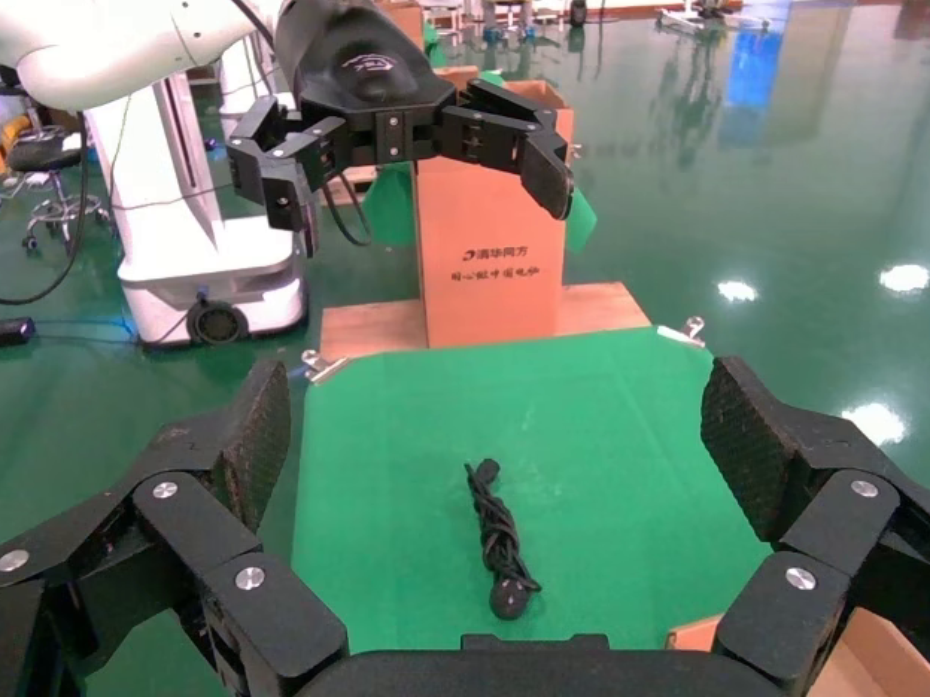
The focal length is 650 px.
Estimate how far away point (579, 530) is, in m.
0.693
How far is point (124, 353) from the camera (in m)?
2.313
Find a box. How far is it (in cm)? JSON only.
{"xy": [492, 239], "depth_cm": 174.4}
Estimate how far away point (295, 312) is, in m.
2.282
